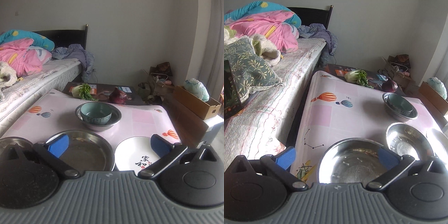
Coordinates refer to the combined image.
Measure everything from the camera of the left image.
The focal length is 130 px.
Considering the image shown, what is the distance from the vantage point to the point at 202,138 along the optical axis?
2.539ft

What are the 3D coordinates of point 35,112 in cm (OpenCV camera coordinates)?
(-32.4, 0.5, 48.1)

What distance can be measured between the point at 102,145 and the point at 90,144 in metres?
0.04

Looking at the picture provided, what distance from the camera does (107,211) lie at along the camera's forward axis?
36mm

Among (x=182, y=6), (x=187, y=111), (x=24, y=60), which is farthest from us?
(x=182, y=6)

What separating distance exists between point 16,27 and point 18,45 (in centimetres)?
164.4

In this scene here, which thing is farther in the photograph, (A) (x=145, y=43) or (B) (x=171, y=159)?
(A) (x=145, y=43)

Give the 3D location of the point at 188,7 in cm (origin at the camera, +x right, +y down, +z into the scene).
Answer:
(102.9, -134.9, 104.3)

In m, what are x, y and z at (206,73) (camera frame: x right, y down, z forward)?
(1.129, -0.439, 1.173)

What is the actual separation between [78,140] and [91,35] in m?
1.75

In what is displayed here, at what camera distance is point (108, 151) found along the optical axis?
33.3 cm

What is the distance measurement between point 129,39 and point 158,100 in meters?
0.97

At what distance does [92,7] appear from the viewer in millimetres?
1408

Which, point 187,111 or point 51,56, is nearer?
point 187,111

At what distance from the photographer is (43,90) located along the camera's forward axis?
0.79 metres

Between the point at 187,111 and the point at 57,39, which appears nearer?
the point at 187,111

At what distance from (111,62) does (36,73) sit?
1.25 meters

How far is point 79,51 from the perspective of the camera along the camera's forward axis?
1.50 m

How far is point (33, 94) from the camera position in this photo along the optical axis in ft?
2.20

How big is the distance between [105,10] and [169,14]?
0.97m

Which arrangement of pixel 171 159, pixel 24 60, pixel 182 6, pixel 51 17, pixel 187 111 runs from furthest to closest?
1. pixel 51 17
2. pixel 182 6
3. pixel 187 111
4. pixel 24 60
5. pixel 171 159

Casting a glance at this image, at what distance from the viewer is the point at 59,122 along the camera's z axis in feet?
1.50

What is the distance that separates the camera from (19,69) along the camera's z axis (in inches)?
26.19
